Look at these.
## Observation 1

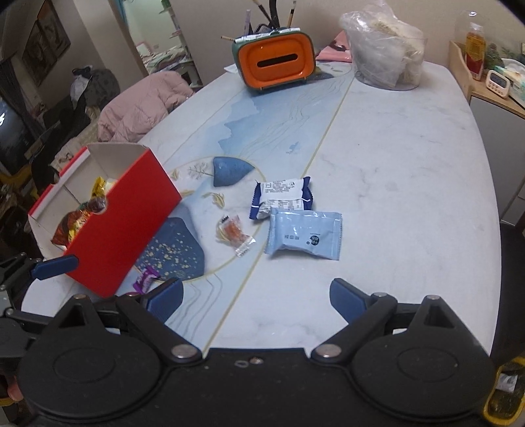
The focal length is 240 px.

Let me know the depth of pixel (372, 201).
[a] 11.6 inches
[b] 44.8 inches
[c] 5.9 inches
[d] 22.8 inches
a
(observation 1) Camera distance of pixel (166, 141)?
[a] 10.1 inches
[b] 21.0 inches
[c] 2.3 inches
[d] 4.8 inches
b
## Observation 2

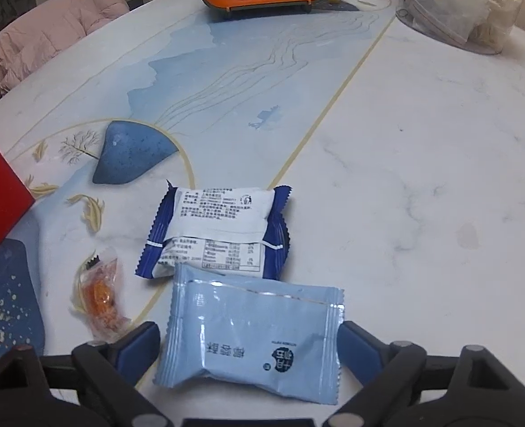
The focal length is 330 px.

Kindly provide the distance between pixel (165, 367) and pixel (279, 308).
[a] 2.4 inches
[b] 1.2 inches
a
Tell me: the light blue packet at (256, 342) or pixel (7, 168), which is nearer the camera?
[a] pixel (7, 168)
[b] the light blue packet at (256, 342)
b
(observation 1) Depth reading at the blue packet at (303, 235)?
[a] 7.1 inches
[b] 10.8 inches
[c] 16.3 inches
b
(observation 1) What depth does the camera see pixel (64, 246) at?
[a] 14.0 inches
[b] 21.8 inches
a
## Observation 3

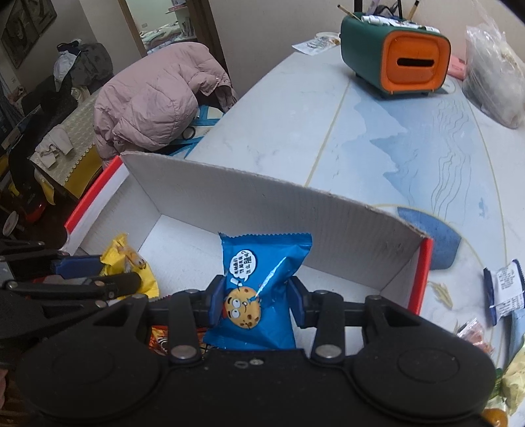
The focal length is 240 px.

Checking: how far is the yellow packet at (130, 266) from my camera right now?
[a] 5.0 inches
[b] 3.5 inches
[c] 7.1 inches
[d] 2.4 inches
c
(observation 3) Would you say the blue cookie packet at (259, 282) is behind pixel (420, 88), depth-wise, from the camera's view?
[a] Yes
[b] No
b
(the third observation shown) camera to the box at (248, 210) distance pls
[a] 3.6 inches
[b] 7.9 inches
b
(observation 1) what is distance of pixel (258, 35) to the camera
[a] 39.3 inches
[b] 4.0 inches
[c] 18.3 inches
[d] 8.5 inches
c
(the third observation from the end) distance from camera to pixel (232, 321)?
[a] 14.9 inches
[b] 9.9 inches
b
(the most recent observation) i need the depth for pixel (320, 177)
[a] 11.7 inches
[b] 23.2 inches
a
